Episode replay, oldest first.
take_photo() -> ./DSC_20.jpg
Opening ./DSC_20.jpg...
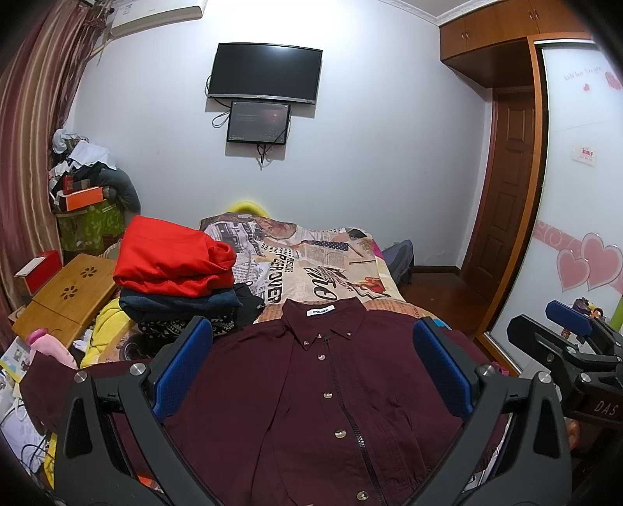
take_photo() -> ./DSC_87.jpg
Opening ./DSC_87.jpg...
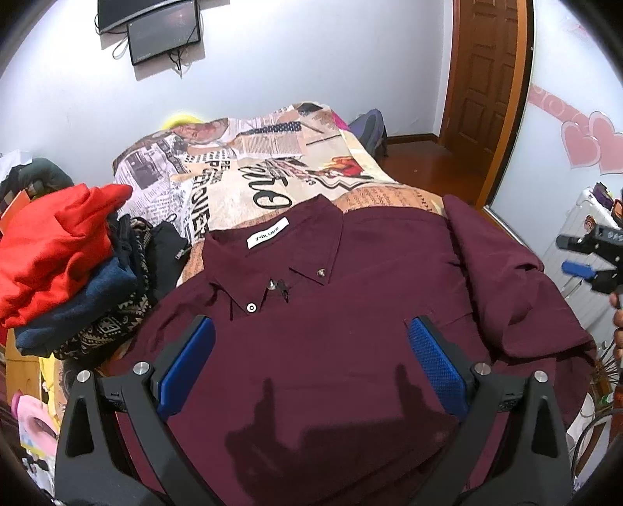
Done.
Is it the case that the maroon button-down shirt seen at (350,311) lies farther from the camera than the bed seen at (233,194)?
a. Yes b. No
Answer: b
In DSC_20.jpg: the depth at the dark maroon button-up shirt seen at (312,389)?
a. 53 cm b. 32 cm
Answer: b
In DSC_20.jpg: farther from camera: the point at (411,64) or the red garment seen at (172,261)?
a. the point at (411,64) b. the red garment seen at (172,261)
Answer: a
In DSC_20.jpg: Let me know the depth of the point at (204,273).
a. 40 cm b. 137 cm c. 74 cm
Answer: a
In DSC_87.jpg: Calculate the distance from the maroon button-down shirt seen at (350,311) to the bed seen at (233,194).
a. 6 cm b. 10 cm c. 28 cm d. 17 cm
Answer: c
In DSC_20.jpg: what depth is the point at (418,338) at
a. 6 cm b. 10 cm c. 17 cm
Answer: b
